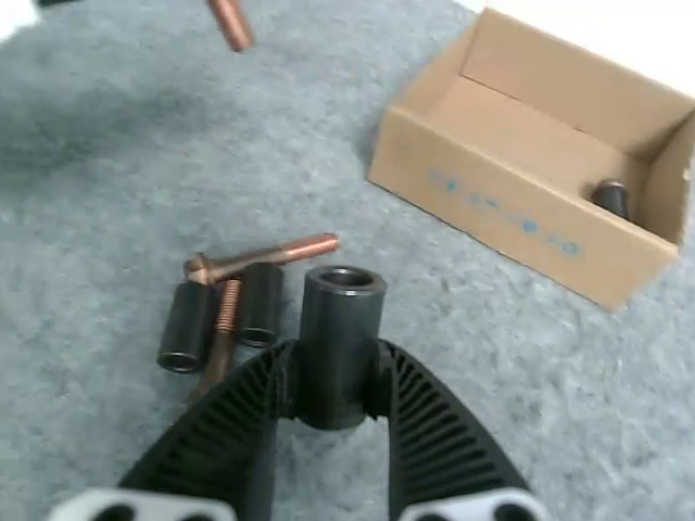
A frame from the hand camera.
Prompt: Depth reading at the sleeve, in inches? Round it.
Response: 4

